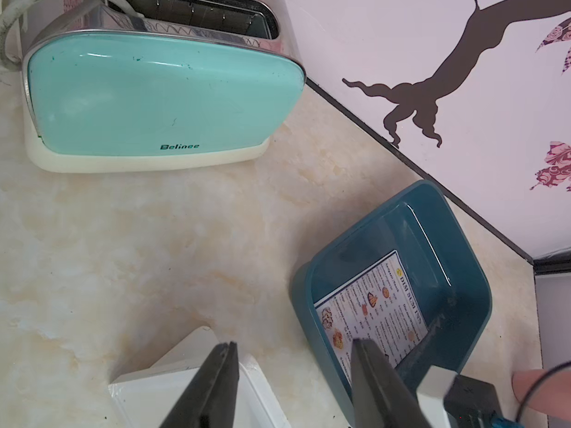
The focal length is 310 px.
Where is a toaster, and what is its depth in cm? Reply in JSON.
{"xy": [173, 85], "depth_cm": 25.2}
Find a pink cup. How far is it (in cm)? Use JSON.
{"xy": [564, 399], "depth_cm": 54.6}
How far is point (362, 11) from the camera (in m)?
0.495
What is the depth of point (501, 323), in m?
0.661
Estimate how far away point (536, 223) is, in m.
0.764
